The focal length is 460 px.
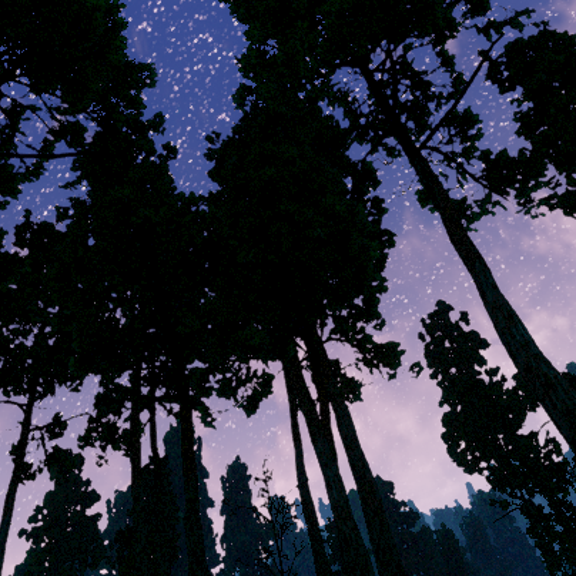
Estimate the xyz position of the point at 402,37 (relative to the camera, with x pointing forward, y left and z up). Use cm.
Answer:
(2266, -605, 1312)

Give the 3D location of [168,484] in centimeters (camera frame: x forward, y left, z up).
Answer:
(7107, 1760, -2864)

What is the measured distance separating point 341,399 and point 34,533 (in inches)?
2876

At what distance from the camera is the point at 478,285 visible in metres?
18.1

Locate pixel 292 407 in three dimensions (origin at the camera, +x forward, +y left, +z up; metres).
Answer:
(32.78, -0.38, -8.09)

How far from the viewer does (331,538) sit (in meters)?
81.4

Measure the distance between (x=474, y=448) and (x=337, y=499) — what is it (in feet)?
176

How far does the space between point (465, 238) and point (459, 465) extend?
51.5 metres

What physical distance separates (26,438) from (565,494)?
54874 mm

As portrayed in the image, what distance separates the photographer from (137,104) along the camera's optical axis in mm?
17498

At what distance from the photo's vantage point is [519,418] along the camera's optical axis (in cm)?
6162

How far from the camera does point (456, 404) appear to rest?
6301 centimetres

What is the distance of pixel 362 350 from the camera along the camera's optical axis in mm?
21503

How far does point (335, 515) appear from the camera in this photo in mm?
13128

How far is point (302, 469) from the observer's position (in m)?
30.3

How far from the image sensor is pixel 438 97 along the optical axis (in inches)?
1155
